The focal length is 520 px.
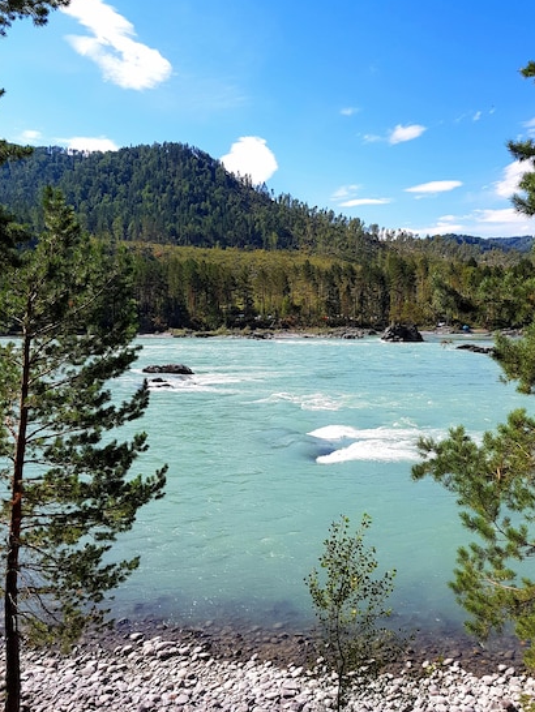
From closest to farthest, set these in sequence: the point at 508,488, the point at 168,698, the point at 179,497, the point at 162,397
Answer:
the point at 508,488, the point at 168,698, the point at 179,497, the point at 162,397

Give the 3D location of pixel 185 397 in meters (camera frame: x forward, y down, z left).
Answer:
(38.80, 3.03, 6.05)

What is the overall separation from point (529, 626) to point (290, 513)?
40.2 feet

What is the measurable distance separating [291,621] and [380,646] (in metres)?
2.79

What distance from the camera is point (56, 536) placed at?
8.32 metres

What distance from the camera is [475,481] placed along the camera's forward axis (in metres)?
7.03

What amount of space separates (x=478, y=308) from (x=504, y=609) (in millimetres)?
3970

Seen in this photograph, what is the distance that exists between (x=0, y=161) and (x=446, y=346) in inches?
3020

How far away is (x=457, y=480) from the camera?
23.7ft

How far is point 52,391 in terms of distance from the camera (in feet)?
28.4

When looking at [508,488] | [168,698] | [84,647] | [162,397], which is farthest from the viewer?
[162,397]

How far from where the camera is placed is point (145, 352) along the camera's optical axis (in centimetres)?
7230

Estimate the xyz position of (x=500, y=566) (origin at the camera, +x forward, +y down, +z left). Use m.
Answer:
(7.01, 2.83, -3.13)

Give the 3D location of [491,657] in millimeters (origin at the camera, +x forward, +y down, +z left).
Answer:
(10774, 6199, -4600)

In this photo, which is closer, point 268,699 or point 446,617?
point 268,699

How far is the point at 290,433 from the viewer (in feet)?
92.6

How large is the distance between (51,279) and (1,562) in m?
4.48

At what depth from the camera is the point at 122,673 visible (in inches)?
415

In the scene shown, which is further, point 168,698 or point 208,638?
point 208,638

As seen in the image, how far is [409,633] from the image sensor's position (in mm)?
11713

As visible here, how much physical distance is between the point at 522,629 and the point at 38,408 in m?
7.54

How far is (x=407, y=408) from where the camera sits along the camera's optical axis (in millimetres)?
32841

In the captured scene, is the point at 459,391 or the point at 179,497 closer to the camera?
the point at 179,497
